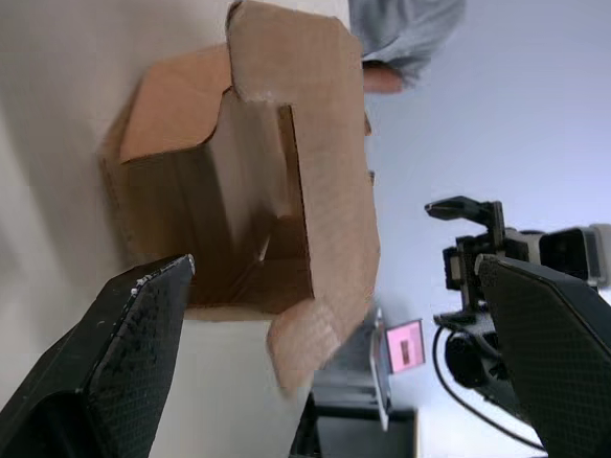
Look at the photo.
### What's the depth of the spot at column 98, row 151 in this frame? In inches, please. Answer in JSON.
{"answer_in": 4.6}

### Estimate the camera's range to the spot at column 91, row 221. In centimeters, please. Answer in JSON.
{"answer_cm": 11.3}

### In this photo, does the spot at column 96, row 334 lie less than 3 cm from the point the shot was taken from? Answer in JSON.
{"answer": false}

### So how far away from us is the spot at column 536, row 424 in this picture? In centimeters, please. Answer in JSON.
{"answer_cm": 7.9}

